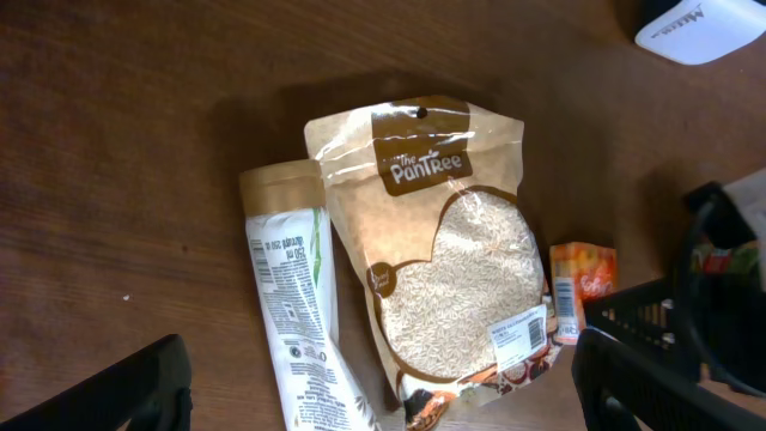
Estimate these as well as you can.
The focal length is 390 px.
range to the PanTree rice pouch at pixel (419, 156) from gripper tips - 19.5 centimetres
